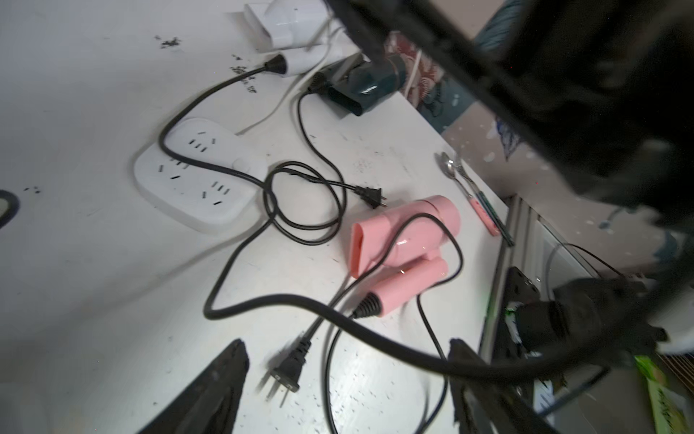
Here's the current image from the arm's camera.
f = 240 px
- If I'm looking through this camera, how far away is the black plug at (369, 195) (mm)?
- about 345 millimetres
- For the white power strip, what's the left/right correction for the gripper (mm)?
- left 133 millimetres
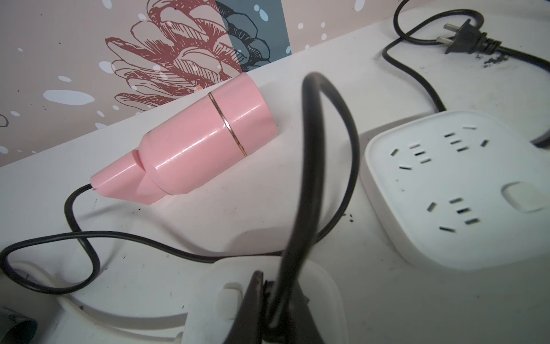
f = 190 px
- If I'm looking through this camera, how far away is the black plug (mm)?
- about 202 millimetres
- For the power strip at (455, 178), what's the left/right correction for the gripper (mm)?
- right 116 millimetres
